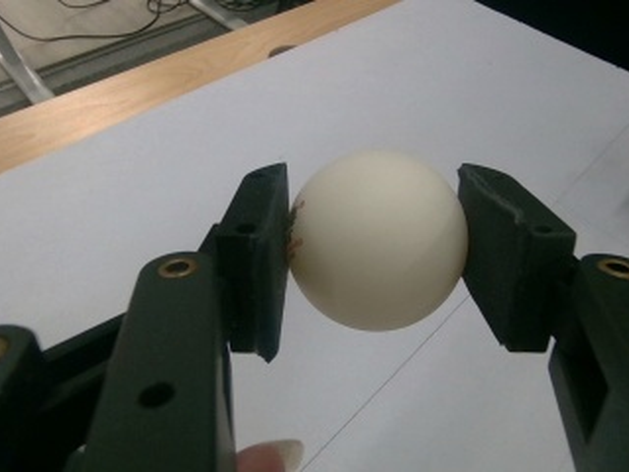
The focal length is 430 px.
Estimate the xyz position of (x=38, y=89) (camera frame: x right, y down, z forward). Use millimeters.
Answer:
(-915, -487, 1479)

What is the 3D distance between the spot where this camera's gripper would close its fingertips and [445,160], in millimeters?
269

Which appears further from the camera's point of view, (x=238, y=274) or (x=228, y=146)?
(x=228, y=146)

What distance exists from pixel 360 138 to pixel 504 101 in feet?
0.530

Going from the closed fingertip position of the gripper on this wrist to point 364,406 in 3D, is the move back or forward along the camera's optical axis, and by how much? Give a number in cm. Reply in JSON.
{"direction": "forward", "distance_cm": 12.1}

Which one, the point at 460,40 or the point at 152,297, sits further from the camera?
the point at 460,40

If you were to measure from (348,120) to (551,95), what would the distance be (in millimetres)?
218

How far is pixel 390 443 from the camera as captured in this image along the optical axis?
0.709 feet

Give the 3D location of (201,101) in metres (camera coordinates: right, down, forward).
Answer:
(-0.102, -0.122, 0.394)

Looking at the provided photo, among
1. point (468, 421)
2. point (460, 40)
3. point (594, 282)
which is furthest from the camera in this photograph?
point (460, 40)

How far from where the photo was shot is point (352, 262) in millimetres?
94

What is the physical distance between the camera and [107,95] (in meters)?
0.433

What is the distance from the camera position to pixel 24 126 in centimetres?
40.1

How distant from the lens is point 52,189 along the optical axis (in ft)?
1.062

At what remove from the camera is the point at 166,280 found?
7.4 cm

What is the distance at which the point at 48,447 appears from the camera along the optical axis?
0.065 m

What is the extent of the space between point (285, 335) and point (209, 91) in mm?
258

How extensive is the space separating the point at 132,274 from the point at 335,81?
0.861ft

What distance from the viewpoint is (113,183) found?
32.8 centimetres

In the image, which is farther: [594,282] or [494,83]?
[494,83]

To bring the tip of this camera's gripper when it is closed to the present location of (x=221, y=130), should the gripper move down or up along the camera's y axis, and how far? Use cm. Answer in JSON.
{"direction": "up", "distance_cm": 8.5}

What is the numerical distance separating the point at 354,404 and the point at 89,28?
2094mm

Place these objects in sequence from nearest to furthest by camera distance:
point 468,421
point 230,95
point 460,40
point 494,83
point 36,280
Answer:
point 468,421, point 36,280, point 230,95, point 494,83, point 460,40

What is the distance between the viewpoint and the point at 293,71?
42.8 cm

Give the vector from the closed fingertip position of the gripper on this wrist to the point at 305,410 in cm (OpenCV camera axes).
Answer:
(-1.7, 9.7, 12.0)

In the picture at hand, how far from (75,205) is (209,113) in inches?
5.30

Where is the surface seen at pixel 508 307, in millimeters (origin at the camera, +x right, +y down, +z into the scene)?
(39, 15, 84)
